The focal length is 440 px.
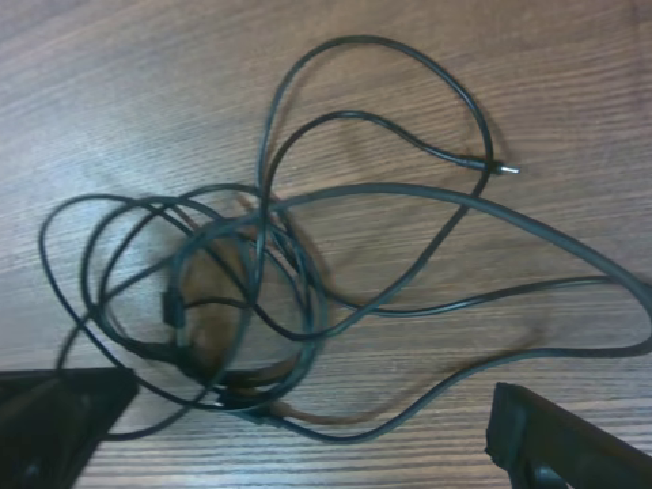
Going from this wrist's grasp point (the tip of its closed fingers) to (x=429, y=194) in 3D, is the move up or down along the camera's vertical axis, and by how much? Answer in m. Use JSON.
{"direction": "up", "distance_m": 0.060}

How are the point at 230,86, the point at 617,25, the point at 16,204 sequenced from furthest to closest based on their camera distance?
the point at 16,204 → the point at 230,86 → the point at 617,25

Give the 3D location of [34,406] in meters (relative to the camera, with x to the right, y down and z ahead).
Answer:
(-0.054, 0.030, 0.076)

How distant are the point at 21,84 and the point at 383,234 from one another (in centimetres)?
26.0

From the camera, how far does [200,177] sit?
10.00 inches

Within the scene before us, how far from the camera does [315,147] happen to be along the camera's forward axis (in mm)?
239

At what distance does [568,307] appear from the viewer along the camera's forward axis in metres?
0.218

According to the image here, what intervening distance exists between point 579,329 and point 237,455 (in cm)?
19.7

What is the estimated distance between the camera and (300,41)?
23.7cm

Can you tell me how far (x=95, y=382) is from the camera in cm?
21.3

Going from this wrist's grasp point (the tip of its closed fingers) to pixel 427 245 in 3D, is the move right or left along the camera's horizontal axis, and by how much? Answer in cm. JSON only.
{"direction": "right", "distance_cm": 6.0}

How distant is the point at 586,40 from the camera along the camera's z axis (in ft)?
0.690

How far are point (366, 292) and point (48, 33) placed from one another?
263 millimetres

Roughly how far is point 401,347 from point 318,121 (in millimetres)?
128

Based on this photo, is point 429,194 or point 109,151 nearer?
point 429,194

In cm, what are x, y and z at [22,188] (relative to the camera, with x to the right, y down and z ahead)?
(-20.7, -3.8, 28.2)

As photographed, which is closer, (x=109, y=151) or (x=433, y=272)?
(x=433, y=272)

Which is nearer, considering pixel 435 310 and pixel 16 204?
pixel 435 310

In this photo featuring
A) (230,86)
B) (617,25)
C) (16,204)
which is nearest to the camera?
(617,25)

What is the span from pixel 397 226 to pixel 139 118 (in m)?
0.168

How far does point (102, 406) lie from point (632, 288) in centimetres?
25.9

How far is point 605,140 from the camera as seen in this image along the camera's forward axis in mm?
211

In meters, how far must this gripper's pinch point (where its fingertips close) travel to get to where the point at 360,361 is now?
0.151

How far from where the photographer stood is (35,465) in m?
0.077

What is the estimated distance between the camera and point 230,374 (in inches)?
10.13

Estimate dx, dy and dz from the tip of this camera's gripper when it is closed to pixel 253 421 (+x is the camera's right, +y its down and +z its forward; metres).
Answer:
(-0.034, 0.069, 0.161)

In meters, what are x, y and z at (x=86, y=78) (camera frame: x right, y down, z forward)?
(-0.153, -0.106, 0.267)
